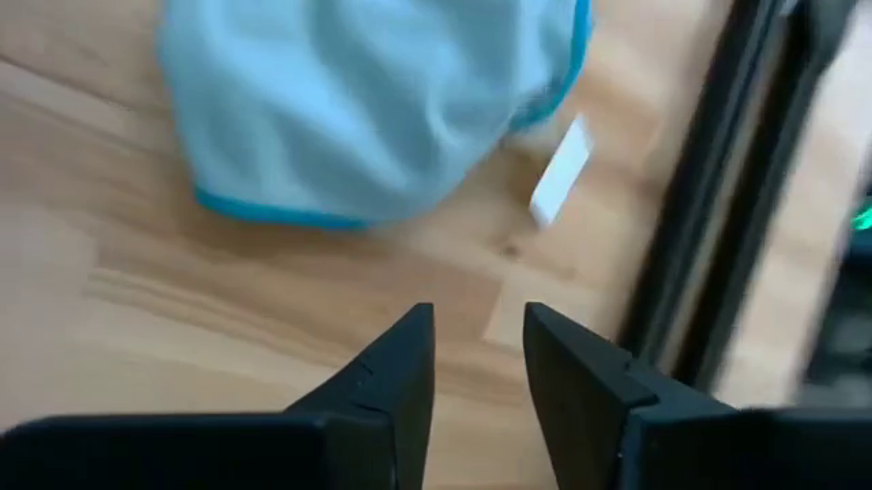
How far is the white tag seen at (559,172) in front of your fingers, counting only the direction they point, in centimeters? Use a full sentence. In the pointing direction, the distance still to close between the jaws and the white tag seen at (559,172) is 14.5 cm.
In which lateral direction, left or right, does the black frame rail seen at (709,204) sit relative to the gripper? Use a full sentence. The black frame rail seen at (709,204) is positioned to the gripper's right.
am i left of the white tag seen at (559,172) yes
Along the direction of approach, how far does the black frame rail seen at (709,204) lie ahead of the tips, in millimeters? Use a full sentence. Counting only the direction the gripper points, the black frame rail seen at (709,204) is ahead of the jaw tips by 167 mm.
